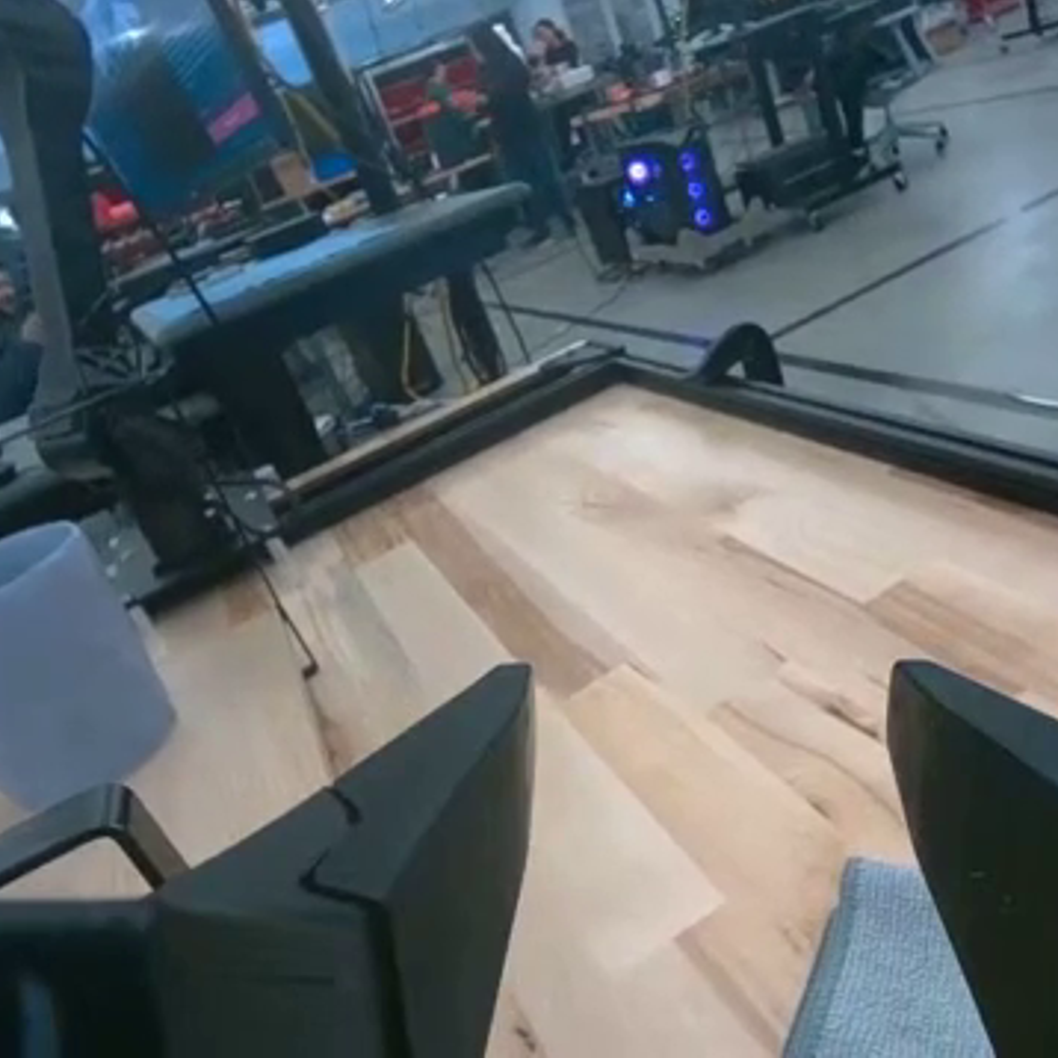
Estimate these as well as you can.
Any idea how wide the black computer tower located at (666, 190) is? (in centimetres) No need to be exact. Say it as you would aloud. fifty-six centimetres
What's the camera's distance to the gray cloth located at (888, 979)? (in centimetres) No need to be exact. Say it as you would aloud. twenty-four centimetres
